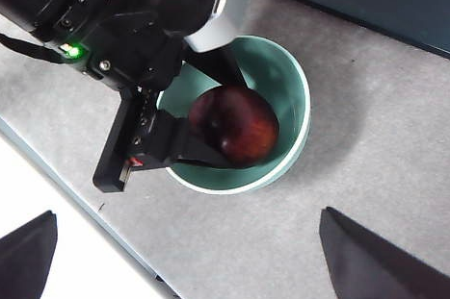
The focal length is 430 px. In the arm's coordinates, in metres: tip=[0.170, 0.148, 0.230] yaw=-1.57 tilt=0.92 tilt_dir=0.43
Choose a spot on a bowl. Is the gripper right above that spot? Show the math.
Bowl: at (295, 87)
Where the gripper would land: (338, 281)
Gap right in the picture ≈ -0.003 m
Gap up in the picture ≈ 0.124 m
Picture right, in the arm's axes = (cos(yaw), sin(yaw)) = (cos(-1.57), sin(-1.57)) = (0.001, -1.000)
Picture up, in the arm's axes = (-sin(yaw), cos(yaw)) = (1.000, 0.001)
Move = gap right × picture right + gap up × picture up = -0.003 × (0.001, -1.000) + 0.124 × (1.000, 0.001) = (0.124, 0.003) m
Goal = tip + move = (0.170, 0.148) + (0.124, 0.003) = (0.294, 0.151) m
Length of the move = √(0.124² + 0.003²) = 0.124 m
Lined up (within 0.02 m)? 0.124 ≥ 0.02, so no
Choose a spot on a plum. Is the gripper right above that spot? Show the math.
Plum: at (234, 125)
Where the gripper would land: (338, 281)
Gap right in the picture ≈ -0.043 m
Gap up in the picture ≈ 0.096 m
Picture right, in the arm's axes = (cos(yaw), sin(yaw)) = (cos(-1.57), sin(-1.57)) = (0.001, -1.000)
Picture up, in the arm's axes = (-sin(yaw), cos(yaw)) = (1.000, 0.001)
Move = gap right × picture right + gap up × picture up = -0.043 × (0.001, -1.000) + 0.096 × (1.000, 0.001) = (0.096, 0.043) m
Goal = tip + move = (0.170, 0.148) + (0.096, 0.043) = (0.266, 0.191) m
Length of the move = √(0.096² + 0.043²) = 0.105 m
Lined up (within 0.02 m)? 0.105 ≥ 0.02, so no
